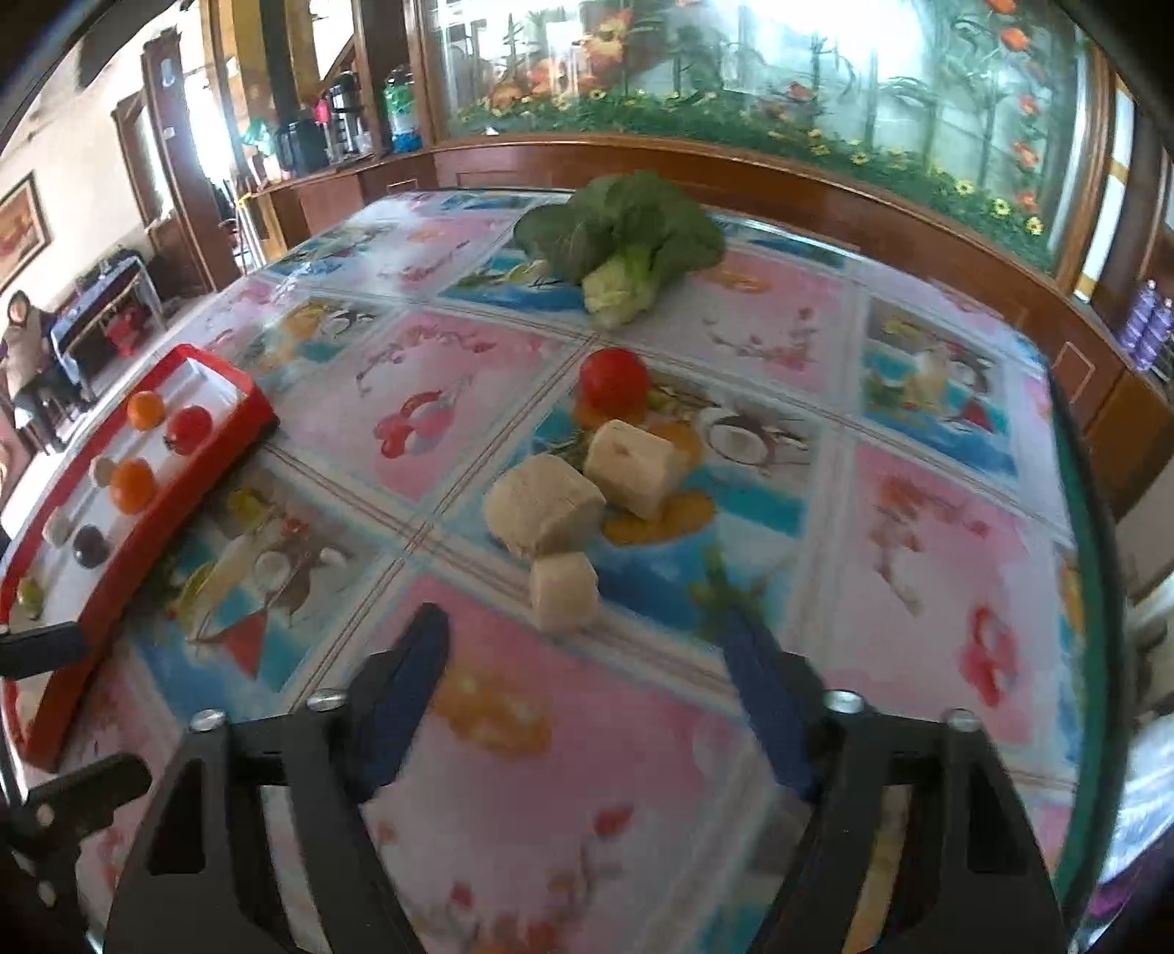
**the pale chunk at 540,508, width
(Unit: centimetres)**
3.5 cm

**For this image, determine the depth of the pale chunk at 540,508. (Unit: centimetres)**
14.4 cm

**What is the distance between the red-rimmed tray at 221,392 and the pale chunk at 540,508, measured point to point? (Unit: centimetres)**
27.3 cm

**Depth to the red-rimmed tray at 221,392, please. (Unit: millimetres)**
240 mm

